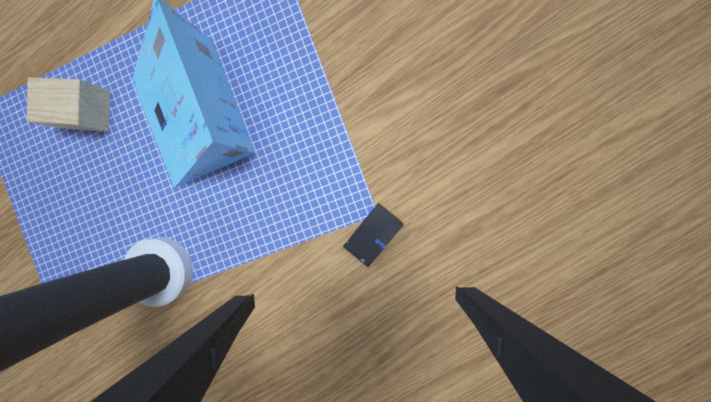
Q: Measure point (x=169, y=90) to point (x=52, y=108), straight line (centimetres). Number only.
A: 18
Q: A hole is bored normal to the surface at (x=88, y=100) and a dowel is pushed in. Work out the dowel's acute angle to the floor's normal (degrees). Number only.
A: 90
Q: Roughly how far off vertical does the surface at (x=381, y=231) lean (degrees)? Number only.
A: 90
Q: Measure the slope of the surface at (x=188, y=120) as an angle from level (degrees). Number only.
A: 37
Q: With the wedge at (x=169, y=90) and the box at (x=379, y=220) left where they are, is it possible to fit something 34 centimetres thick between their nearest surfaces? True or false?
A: false
